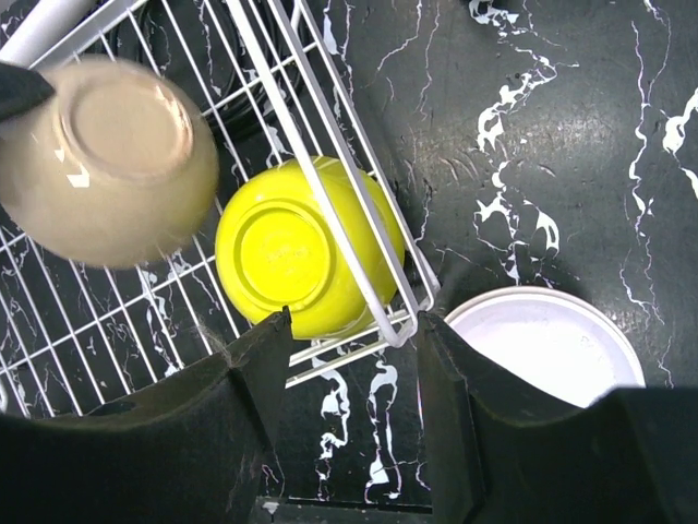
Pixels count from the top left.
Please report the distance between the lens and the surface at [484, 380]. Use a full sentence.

The surface at [484, 380] appears at a camera distance of 3.4 inches.

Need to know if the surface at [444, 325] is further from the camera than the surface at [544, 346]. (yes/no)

no

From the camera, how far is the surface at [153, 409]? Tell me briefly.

The surface at [153, 409] sits 2.8 inches from the camera.

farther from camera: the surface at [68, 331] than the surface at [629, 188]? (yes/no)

yes

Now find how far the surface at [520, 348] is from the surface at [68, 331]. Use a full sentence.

A straight line from the surface at [68, 331] to the surface at [520, 348] would be 15.0 inches long.

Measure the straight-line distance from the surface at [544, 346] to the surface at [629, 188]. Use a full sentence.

From the surface at [544, 346] to the surface at [629, 188] it is 4.3 inches.

